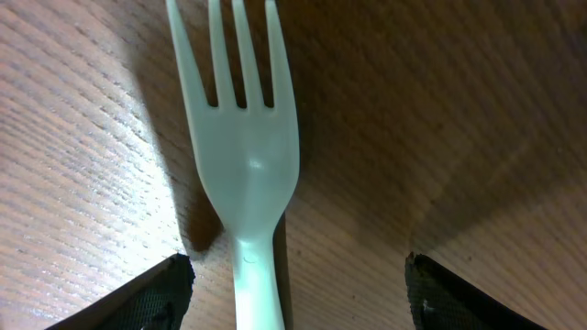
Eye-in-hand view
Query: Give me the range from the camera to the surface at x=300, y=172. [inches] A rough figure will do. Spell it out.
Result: Three inches
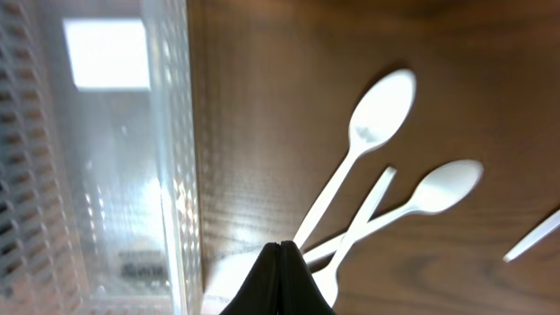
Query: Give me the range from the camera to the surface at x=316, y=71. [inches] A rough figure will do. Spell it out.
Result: Nine inches
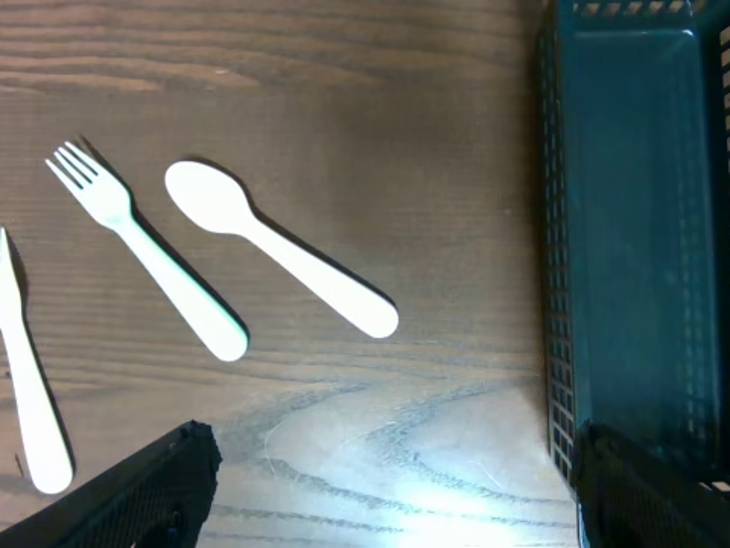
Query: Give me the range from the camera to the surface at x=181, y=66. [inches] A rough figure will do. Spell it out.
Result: Twelve inches
